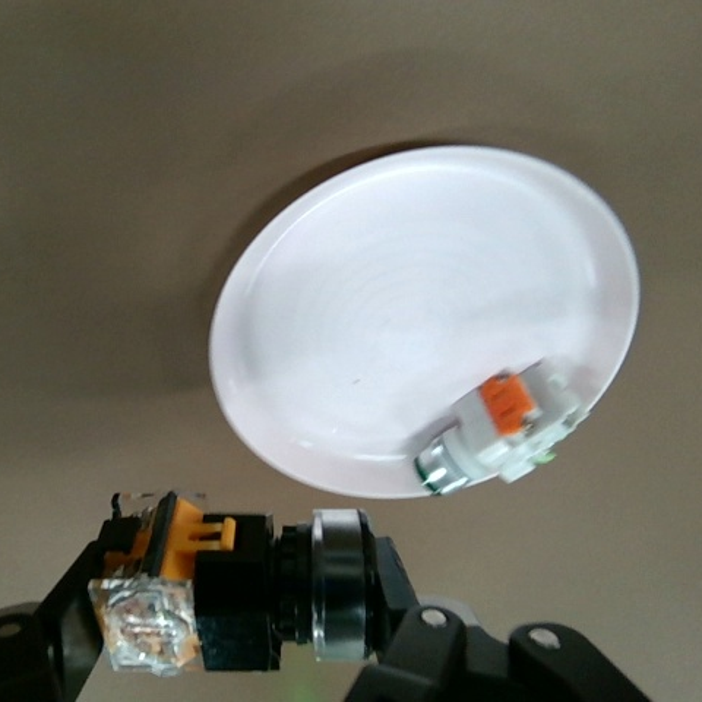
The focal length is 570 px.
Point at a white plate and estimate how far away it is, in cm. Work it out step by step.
Position in the image: (435, 269)
Endpoints: (227, 416), (611, 212)
Size in the image = √((611 − 227)² + (416 − 212)²) = 435 px
True size ≈ 18.3 cm
Depth = focal length × true size ÷ size in the image = 570 × 18.3 ÷ 435 = 24.0 cm
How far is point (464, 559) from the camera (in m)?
0.372
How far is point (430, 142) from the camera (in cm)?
21.6
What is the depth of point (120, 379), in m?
0.278
